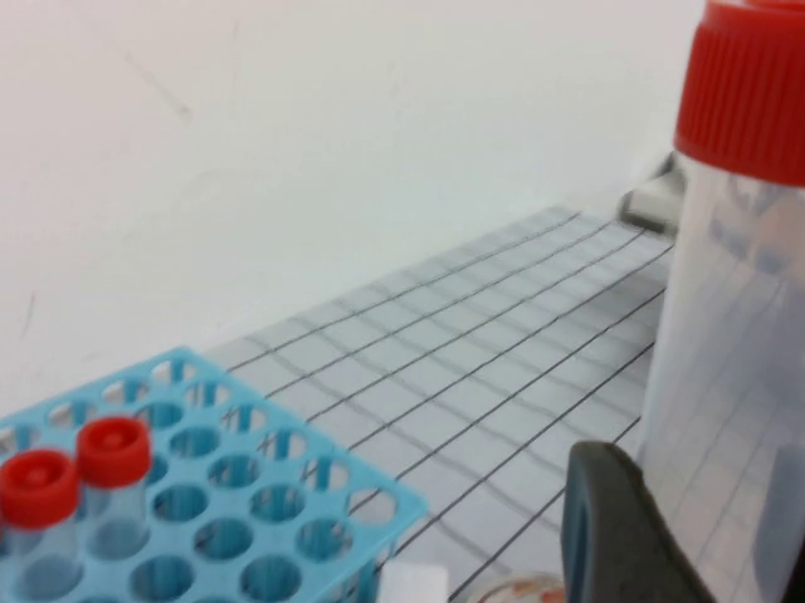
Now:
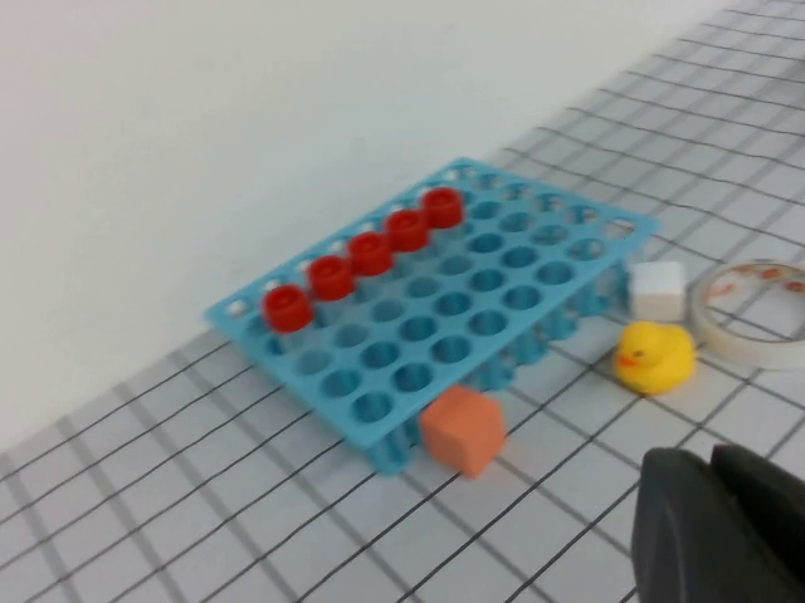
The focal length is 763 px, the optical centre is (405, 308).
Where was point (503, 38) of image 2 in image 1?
[269, 209]
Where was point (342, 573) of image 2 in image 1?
out of view
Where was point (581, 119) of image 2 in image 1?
[349, 320]
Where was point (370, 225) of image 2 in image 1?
[13, 434]
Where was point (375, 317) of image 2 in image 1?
out of view
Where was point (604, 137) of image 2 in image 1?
[370, 348]
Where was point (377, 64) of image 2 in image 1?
[83, 206]
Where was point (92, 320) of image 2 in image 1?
out of view
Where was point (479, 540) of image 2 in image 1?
out of view
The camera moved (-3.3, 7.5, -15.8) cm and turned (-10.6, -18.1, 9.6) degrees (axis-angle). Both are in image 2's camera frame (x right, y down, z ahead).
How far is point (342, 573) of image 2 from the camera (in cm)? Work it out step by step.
Match in image 1: out of view, so can't triangulate
Estimated depth: about 41.0 cm
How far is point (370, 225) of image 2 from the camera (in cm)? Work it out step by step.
Match in image 1: (13, 434)
Lens distortion: small
Without the rotation = (13, 434) rotated by (10.6, 18.1, -9.6) degrees = (298, 324)
Parallax in y = 324 - 225 = 99 px
Pixels from centre = 324 - 308 = 16 px
Depth = (focal length * move down - pixels from centre * move ahead) / parallax = (763 * 7.5 - 16 * (-15.8)) / 99 = (5722.5 - (-252.8)) / 99 = 5975.3 / 99 = 60.4 cm
